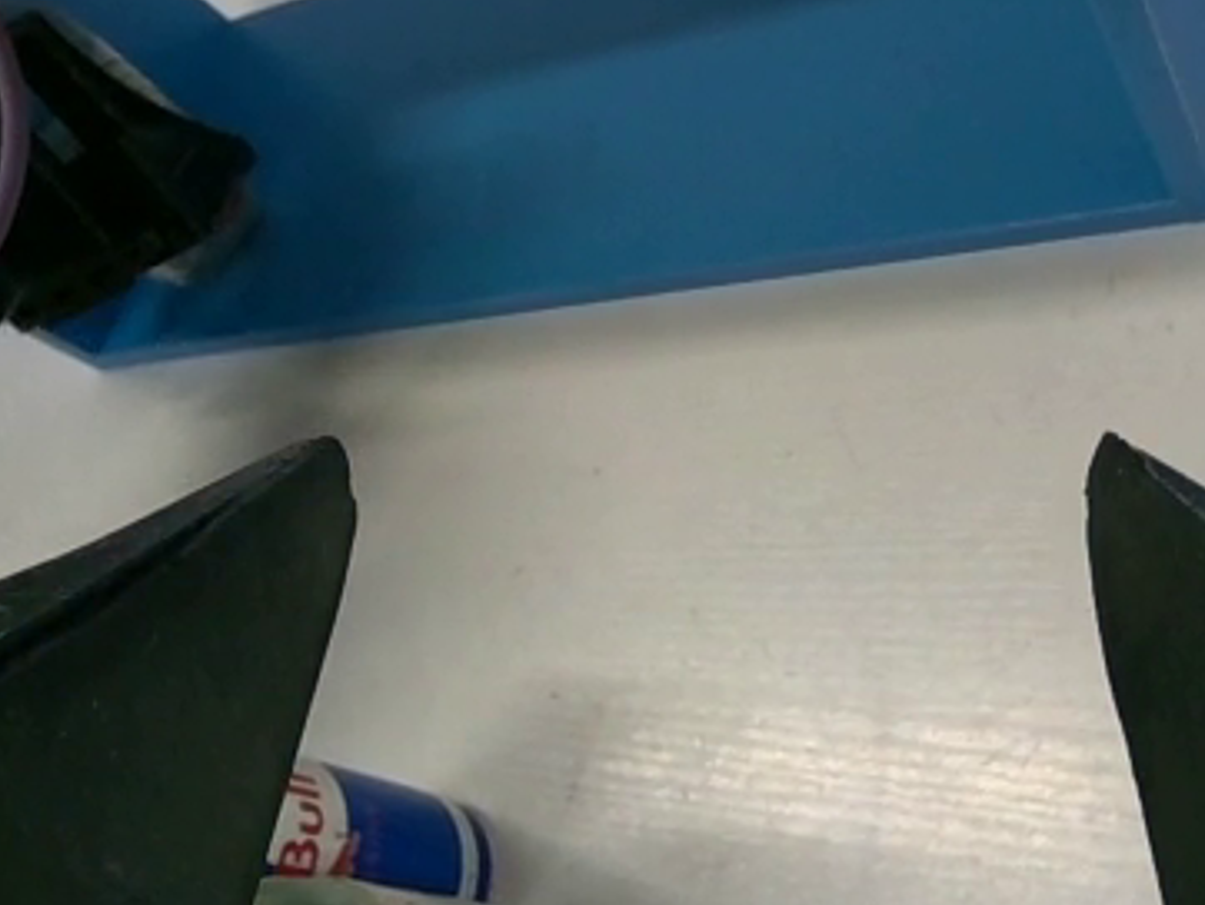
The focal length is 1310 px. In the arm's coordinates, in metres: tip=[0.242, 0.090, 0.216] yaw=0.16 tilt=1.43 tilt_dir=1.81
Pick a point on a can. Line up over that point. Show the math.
Can: pixel (351, 826)
Where the gripper would land: (1178, 798)
Offset right in the image: about -0.200 m
Offset up in the image: about -0.001 m
Image right, in the arm's axes = (cos(yaw), sin(yaw)) = (cos(0.16), sin(0.16)) = (0.987, 0.159)
Image up, in the arm's axes = (-sin(yaw), cos(yaw)) = (-0.159, 0.987)
Move = offset right * image right + offset up * image up = -0.200 * (0.987, 0.159) + (-0.001) * (-0.159, 0.987) = (-0.197, -0.033) m
Goal = tip + move = (0.242, 0.090) + (-0.197, -0.033) = (0.045, 0.057) m
Length of the move = sqrt((-0.197)^2 + (-0.033)^2) = 0.200 m
Already lined up (within 0.02 m)? 0.200 >= 0.02, so no
